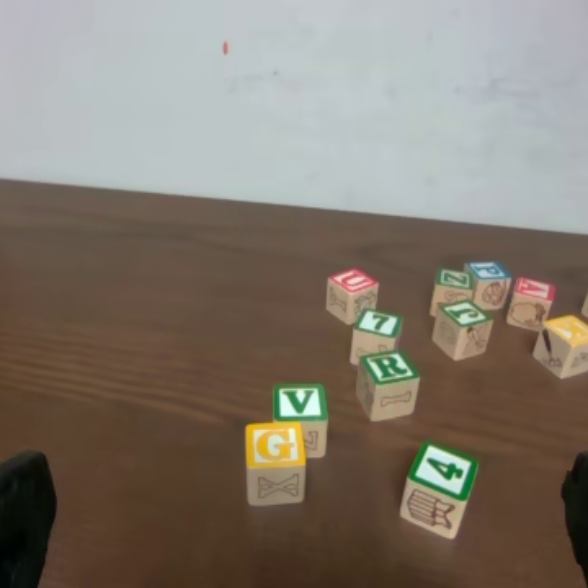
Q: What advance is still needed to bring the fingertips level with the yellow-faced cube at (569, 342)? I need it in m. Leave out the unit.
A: 0.24
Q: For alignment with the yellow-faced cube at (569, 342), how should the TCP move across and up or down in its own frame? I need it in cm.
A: 18 to the right, 12 down
